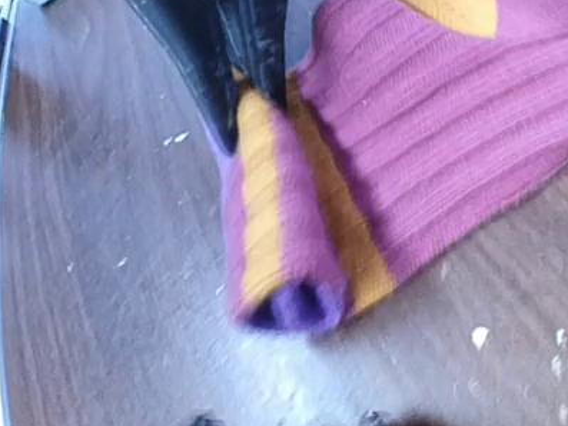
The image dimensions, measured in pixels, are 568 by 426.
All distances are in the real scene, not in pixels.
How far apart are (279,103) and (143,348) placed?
85 mm

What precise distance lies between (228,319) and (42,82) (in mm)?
257

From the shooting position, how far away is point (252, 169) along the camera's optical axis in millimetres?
115

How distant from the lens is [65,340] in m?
0.166

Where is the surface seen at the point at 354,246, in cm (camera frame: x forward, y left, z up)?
(11.9, -1.7, -0.8)

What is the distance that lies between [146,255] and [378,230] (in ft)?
0.276

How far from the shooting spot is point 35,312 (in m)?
0.184

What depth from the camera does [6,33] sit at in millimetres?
436

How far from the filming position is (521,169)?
104 millimetres

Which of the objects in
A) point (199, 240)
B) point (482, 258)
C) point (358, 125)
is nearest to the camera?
point (482, 258)

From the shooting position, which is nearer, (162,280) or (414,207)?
(414,207)

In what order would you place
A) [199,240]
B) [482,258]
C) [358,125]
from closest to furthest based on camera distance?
1. [482,258]
2. [358,125]
3. [199,240]

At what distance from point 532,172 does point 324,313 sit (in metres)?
0.059

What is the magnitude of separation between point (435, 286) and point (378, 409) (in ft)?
0.101

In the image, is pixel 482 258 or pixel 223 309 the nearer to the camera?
pixel 482 258

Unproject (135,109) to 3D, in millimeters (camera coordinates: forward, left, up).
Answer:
(211, 68, 47)

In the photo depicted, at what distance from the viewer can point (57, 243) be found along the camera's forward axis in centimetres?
19.7

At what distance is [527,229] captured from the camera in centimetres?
10.1

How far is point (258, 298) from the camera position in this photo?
3.69 inches

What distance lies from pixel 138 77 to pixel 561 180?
193mm

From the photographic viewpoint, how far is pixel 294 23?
18.0cm

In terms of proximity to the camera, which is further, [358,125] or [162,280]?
[162,280]

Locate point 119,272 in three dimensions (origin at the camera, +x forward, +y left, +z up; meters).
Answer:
(0.166, 0.059, -0.022)
